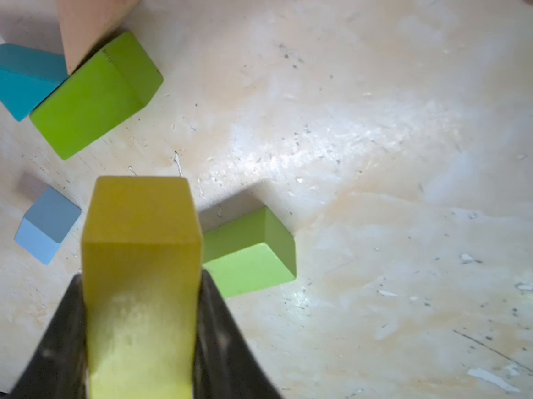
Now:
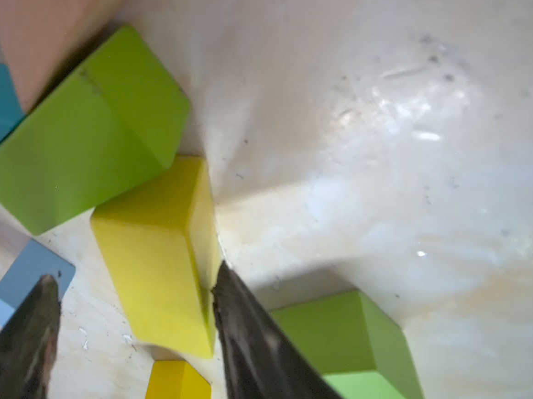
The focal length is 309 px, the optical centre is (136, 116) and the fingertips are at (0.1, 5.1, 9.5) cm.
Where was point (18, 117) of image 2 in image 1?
[64, 78]
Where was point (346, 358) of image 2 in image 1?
[250, 239]
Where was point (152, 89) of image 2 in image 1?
[141, 66]
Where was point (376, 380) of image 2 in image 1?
[263, 248]
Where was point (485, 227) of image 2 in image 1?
[328, 158]
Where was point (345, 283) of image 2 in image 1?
[259, 203]
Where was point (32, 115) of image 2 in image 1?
[73, 75]
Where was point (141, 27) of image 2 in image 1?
[136, 32]
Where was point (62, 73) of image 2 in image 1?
[92, 52]
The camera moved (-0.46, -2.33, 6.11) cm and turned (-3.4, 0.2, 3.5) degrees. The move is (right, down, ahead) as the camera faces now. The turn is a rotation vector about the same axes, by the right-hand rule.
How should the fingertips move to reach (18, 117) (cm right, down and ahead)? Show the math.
Match in image 1: (64, 78)
Lens distortion: small, but non-square pixels can throw off triangulation
Estimated depth: about 8.2 cm
Right of the camera = (x - centre x) * depth / focal length = (18 - 136) * 8.2 / 309 = -3.1 cm
Down from the camera = (y - centre y) * depth / focal length = (117 - 116) * 8.2 / 309 = 0.0 cm
From the fingertips = (right, down, depth) - fingertips = (-3.1, 0.0, 8.2) - (0.1, 5.1, 9.5) = (-3.2, -5.1, -1.3) cm
If I closed now, would that point be between the fingertips? no
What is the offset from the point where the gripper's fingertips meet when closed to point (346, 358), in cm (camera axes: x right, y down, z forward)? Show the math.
Match in image 1: (250, 239)
Lens distortion: small
Without the rotation = (250, 239) rotated by (3.4, -0.2, -3.5) degrees = (253, 211)
Shift in y = 211 - 358 = -147 px
Pixels from centre = 211 - 116 = 95 px
Depth = (focal length * move down - pixels from centre * move ahead) / shift = (309 * (-2.33) - 95 * 6.11) / (-147) = (-719.97 - 580.45) / (-147) = -1300.42 / (-147) = 8.8 cm
Right of the camera: about 6.0 cm
Down from the camera: about 6.5 cm
From the fingertips = (right, down, depth) - fingertips = (6.0, 6.5, 8.8) - (0.1, 5.1, 9.5) = (5.9, 1.4, -0.7) cm
If I closed now, would that point be between the fingertips? no
